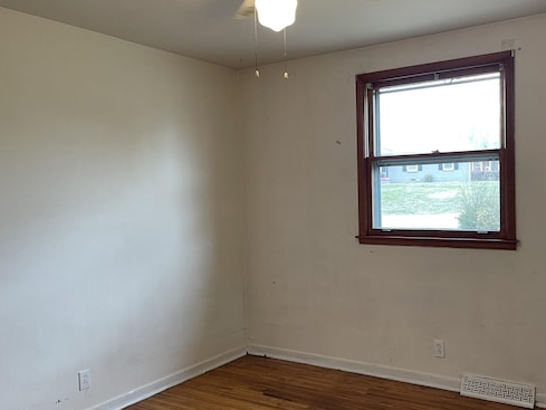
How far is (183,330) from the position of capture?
3949 mm

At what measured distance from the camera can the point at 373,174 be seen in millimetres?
3797

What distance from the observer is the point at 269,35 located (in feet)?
11.3

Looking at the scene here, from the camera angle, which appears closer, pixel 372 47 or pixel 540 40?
pixel 540 40

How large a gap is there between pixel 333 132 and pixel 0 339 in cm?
259

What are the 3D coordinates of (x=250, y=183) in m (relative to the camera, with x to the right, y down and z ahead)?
(-0.19, -0.19, 4.46)

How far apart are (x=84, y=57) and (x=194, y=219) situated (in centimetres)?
142

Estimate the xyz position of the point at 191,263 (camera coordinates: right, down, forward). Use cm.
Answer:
(-64, 46, 403)

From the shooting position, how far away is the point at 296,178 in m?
4.17

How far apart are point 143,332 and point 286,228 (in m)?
1.39

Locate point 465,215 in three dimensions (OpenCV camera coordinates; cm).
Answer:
(133, 7, 343)

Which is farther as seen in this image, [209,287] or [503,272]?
[209,287]

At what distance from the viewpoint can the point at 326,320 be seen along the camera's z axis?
4037 mm

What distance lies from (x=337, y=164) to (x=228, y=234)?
1.14 meters

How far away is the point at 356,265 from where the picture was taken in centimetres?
387

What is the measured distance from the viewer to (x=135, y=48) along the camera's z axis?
3628 millimetres

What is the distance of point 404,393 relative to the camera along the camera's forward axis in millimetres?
3434

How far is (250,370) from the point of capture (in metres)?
4.06

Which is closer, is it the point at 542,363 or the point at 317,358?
the point at 542,363

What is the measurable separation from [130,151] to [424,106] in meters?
2.11

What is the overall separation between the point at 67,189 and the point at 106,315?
2.85 ft
